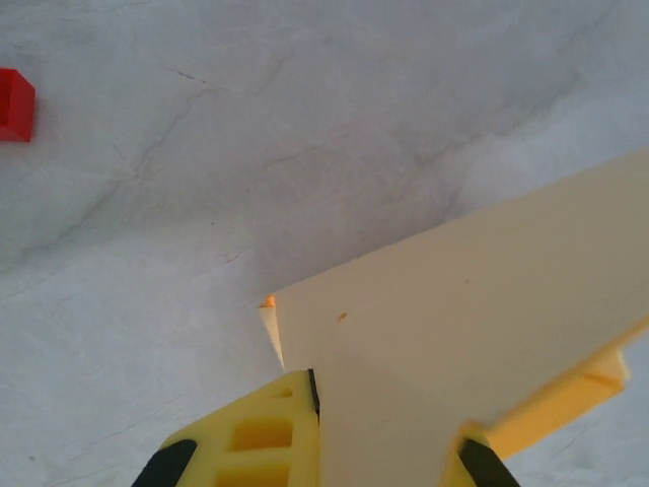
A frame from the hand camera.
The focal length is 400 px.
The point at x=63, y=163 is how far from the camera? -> Around 219 mm.
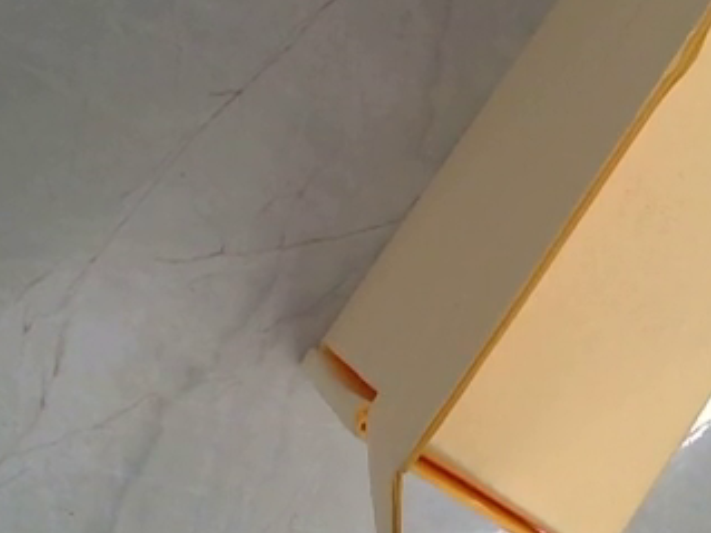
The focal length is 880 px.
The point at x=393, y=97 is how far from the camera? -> Around 224 mm.
